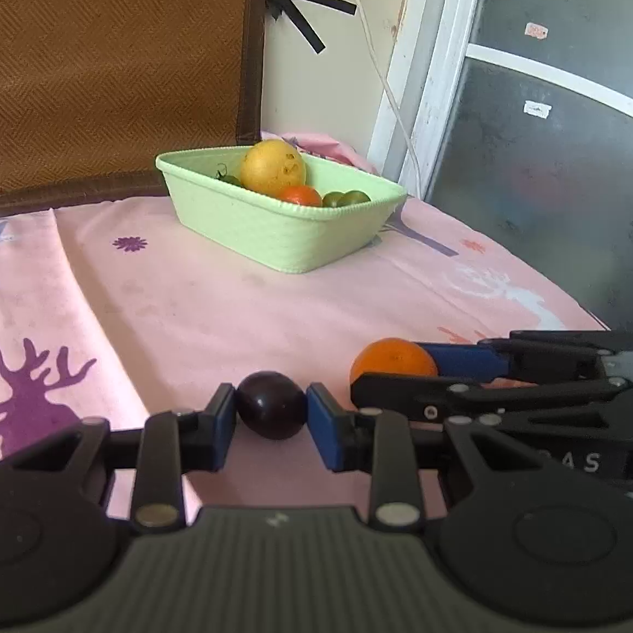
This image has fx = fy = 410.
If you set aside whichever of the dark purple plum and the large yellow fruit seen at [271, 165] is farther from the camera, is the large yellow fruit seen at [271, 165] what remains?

no

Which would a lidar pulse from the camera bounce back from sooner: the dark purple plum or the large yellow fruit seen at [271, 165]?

the dark purple plum

